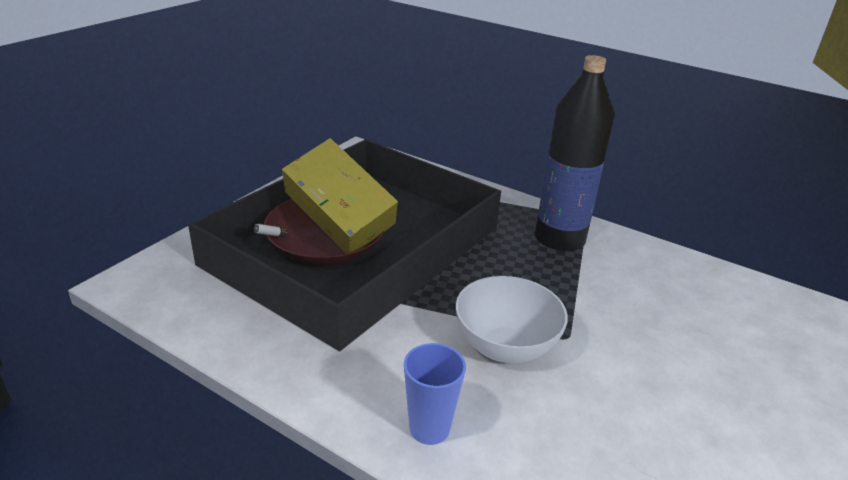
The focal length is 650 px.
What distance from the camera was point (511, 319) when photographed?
0.917 m

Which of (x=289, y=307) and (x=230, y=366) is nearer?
(x=230, y=366)

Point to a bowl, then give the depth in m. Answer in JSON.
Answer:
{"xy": [510, 318], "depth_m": 0.917}

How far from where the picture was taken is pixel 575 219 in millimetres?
1049

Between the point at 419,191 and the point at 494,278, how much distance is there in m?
0.339

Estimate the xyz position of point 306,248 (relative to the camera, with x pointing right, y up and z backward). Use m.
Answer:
(-0.188, -0.014, -1.040)

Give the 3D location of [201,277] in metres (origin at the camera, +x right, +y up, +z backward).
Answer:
(-0.335, -0.056, -0.978)

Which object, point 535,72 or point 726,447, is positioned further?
point 535,72

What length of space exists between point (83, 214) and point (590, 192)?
8.177 ft

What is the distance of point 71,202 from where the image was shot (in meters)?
2.891

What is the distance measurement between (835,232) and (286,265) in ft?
9.546

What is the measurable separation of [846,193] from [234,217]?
133.27 inches

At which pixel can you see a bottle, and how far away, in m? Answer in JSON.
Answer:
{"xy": [575, 160], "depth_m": 0.992}

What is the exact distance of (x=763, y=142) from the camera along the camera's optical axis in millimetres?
3821

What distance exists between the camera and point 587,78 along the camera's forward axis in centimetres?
95.1

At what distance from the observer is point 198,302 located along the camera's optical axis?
93.0 centimetres

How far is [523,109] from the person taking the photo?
4062mm

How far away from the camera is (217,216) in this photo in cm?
99.3

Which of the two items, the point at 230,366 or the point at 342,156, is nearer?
the point at 230,366
